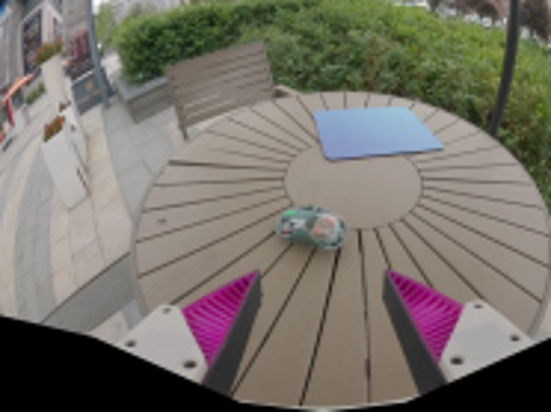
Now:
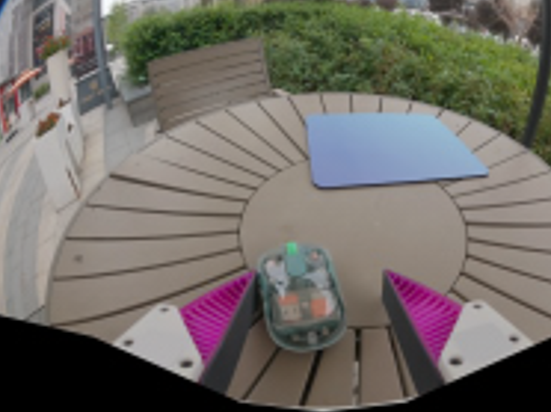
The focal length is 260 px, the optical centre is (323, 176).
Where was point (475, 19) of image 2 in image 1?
[463, 1]
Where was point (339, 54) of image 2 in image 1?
[329, 46]
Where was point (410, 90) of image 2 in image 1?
[396, 78]
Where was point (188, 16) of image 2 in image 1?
[182, 14]
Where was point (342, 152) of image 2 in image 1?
[341, 137]
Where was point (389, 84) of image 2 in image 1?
[377, 73]
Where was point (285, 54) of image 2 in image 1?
[279, 48]
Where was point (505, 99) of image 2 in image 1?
[483, 85]
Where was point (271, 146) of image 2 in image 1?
[292, 135]
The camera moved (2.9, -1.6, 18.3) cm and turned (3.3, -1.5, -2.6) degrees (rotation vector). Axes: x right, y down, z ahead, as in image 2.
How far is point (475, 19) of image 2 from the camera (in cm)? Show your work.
In image 1: (463, 1)
Lens distortion: too large to triangulate
Depth by eye ≈ 402.3 cm
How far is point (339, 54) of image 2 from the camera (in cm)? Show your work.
In image 1: (329, 46)
Lens distortion: too large to triangulate
Depth by eye ≈ 223.3 cm
